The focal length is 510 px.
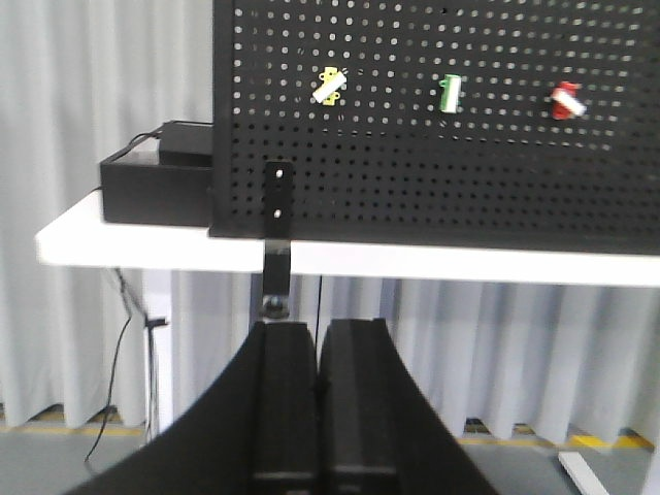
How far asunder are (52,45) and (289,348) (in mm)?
1260

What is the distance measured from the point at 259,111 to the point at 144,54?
770 millimetres

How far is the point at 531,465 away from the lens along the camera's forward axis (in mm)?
1435

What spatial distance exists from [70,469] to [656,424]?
64.16 inches

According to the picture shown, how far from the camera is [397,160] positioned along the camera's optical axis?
0.571 m

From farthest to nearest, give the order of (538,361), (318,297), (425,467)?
(538,361) > (318,297) > (425,467)

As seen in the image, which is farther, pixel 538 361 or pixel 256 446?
pixel 538 361

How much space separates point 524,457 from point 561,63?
127.8cm

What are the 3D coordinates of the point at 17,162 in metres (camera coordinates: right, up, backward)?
(-0.720, 0.151, -1.220)

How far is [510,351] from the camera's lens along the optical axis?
4.675 feet

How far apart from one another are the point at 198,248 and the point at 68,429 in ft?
3.717

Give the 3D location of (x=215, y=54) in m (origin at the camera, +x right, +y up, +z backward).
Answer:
(-0.107, 0.177, -0.527)

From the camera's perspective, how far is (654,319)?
1445 millimetres

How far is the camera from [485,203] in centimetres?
59.1

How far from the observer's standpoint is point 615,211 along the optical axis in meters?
0.607

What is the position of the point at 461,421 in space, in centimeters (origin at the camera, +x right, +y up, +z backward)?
(41.3, -56.6, -147.7)

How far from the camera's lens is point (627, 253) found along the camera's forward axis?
2.032 ft

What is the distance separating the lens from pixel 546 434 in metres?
1.505

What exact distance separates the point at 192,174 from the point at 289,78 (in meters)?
0.161

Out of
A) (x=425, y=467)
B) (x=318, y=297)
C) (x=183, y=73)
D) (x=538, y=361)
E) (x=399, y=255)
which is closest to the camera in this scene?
(x=425, y=467)

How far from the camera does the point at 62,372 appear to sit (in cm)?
135.2

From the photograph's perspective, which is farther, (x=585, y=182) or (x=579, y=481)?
(x=579, y=481)

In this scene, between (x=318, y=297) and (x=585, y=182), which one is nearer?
(x=585, y=182)
